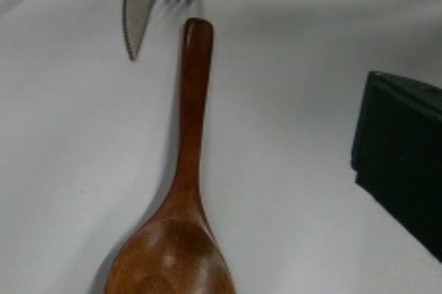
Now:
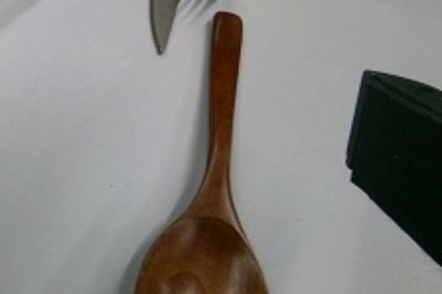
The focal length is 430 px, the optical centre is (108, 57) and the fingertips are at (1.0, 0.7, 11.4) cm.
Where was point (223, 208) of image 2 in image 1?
[192, 210]
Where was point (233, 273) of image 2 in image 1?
[202, 274]
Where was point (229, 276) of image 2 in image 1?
[197, 277]
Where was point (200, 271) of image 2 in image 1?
[169, 273]
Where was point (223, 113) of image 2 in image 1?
[193, 117]
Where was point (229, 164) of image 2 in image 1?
[198, 167]
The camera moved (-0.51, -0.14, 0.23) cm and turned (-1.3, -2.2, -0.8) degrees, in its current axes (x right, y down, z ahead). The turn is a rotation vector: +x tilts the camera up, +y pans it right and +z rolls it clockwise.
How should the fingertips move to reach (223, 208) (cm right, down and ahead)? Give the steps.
Same point in image 1: (192, 210)
Lens distortion: small
Without the rotation = (192, 210) rotated by (1.3, 2.2, 0.8) degrees = (206, 202)
Shift in x = 206 - 223 = -17 px
Pixels from centre = 206 - 108 = 98 px
Depth = (focal length * move right - pixels from centre * move ahead) / shift = (430 * (-0.51) - 98 * 0.23) / (-17) = (-219.3 - 22.54) / (-17) = -241.84 / (-17) = 14.2 cm
Right of the camera = (x - centre x) * depth / focal length = (223 - 108) * 14.2 / 430 = 3.8 cm
Down from the camera = (y - centre y) * depth / focal length = (208 - 57) * 14.2 / 430 = 5.0 cm
From the fingertips = (right, down, depth) - fingertips = (3.8, 5.0, 14.2) - (1.0, 0.7, 11.4) = (2.8, 4.3, 2.8) cm
Between the fingers? no
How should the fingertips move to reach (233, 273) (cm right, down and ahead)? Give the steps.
Same point in image 1: (202, 274)
Lens distortion: small
Without the rotation = (202, 274) rotated by (1.3, 2.2, 0.8) degrees = (215, 265)
Shift in x = 215 - 233 = -18 px
Pixels from centre = 215 - 108 = 107 px
Depth = (focal length * move right - pixels from centre * move ahead) / shift = (430 * (-0.51) - 107 * 0.23) / (-18) = (-219.3 - 24.61) / (-18) = -243.91 / (-18) = 13.6 cm
Right of the camera = (x - centre x) * depth / focal length = (233 - 108) * 13.6 / 430 = 4.0 cm
Down from the camera = (y - centre y) * depth / focal length = (273 - 57) * 13.6 / 430 = 6.8 cm
From the fingertips = (right, down, depth) - fingertips = (4.0, 6.8, 13.6) - (1.0, 0.7, 11.4) = (3.0, 6.1, 2.2) cm
Between the fingers? no
